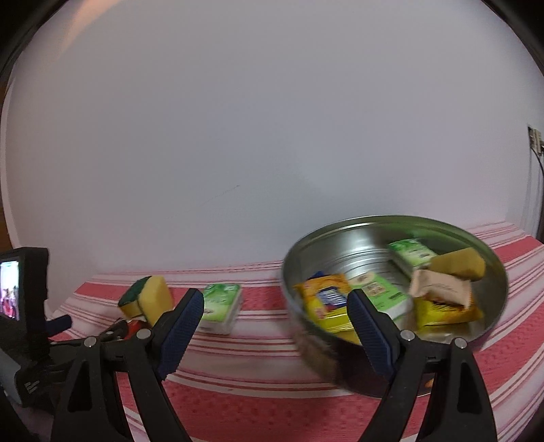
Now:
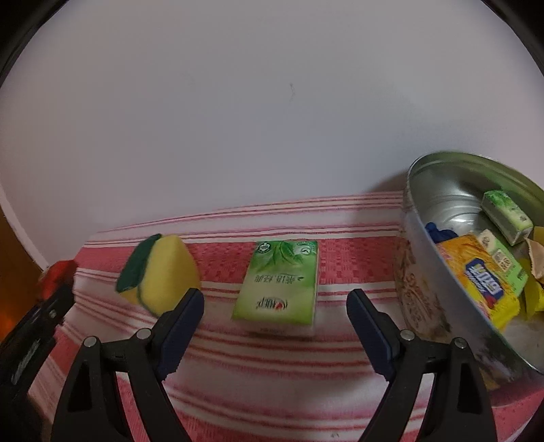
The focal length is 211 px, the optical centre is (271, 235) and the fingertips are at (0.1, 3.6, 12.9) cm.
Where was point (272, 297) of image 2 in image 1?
[207, 308]
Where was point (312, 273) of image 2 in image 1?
[231, 299]
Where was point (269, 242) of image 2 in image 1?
[212, 284]
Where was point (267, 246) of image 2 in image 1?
[211, 286]
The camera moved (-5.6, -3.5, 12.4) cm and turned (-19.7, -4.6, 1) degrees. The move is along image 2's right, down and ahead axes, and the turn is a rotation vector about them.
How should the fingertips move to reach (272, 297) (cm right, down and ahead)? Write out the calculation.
In image 1: (207, 308)
Lens distortion: too large to triangulate
Estimated depth ≈ 13.0 cm
Right of the camera = (x − centre x) × depth ÷ focal length = (272 − 271) × 13.0 ÷ 211 = 0.1 cm
Down from the camera = (y − centre y) × depth ÷ focal length = (297 − 235) × 13.0 ÷ 211 = 3.8 cm
Offset = (right, down, depth) − fingertips = (0.1, 3.8, 13.0) − (0.1, 3.6, 12.9) = (0.0, 0.2, 0.1) cm
Between the fingers? yes
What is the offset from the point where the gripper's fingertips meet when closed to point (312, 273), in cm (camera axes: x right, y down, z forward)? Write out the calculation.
In image 1: (231, 299)
Lens distortion: small
With the camera's turn undone = (231, 299) rotated by (19.7, 4.6, -1) degrees = (250, 225)
Shift in x = 250 − 312 = -62 px
Pixels from centre = 250 − 271 = -21 px
Depth = (focal length × move right − pixels from centre × move ahead) ÷ shift = (211 × (-5.6) − (-21) × 12.4) ÷ (-62) = (-1181.6 − (-260.4)) ÷ (-62) = -921.2 ÷ (-62) = 14.9 cm
Right of the camera = (x − centre x) × depth ÷ focal length = (312 − 271) × 14.9 ÷ 211 = 2.9 cm
Down from the camera = (y − centre y) × depth ÷ focal length = (273 − 235) × 14.9 ÷ 211 = 2.7 cm
Offset = (right, down, depth) − fingertips = (2.9, 2.7, 14.9) − (0.1, 3.6, 12.9) = (2.8, -0.9, 2.0) cm
Between the fingers? no
